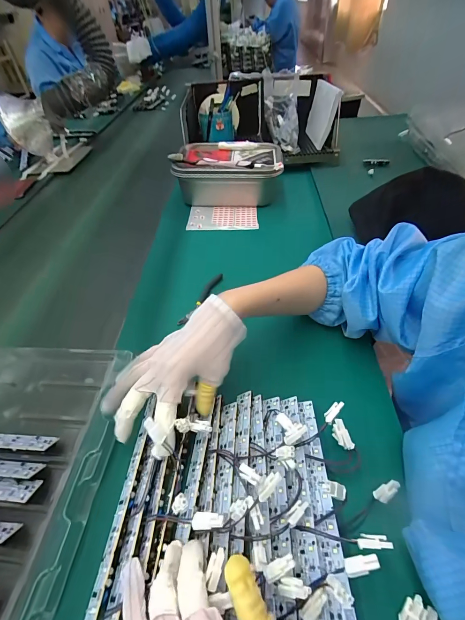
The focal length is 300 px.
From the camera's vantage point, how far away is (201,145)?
2.399 feet

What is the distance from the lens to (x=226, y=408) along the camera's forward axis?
35.1 cm

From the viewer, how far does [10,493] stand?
0.297 metres

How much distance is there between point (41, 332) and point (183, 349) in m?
0.792

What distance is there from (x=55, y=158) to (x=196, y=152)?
54.1 centimetres

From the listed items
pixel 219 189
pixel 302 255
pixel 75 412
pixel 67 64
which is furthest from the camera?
pixel 67 64

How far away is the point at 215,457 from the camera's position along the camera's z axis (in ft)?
1.013

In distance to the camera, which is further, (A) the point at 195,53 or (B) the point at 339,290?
(A) the point at 195,53

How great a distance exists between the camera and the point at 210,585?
0.218 meters

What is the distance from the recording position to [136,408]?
0.998 ft

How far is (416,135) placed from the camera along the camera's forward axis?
0.845 meters

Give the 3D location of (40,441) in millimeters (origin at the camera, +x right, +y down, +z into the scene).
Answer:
(-211, 144, 333)

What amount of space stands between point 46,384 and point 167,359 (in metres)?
0.203

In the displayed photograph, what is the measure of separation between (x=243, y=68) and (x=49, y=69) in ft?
3.369

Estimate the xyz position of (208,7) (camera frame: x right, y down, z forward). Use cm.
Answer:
(-8.6, -109.5, 109.3)

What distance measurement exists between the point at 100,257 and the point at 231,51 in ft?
4.960

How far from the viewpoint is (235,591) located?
0.198 m

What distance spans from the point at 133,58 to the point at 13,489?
2078mm

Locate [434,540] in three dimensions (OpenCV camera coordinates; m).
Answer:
(0.142, 0.162, 0.212)

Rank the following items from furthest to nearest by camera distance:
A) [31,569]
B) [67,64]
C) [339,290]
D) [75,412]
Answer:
1. [67,64]
2. [339,290]
3. [75,412]
4. [31,569]

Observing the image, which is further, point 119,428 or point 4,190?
point 4,190

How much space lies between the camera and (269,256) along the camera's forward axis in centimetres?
80.7

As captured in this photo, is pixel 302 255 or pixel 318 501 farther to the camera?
pixel 302 255
